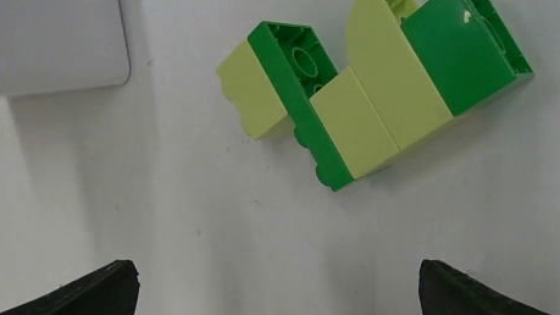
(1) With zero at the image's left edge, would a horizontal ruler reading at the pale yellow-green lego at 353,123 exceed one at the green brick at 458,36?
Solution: no
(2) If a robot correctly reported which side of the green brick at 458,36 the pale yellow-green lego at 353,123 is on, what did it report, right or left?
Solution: left
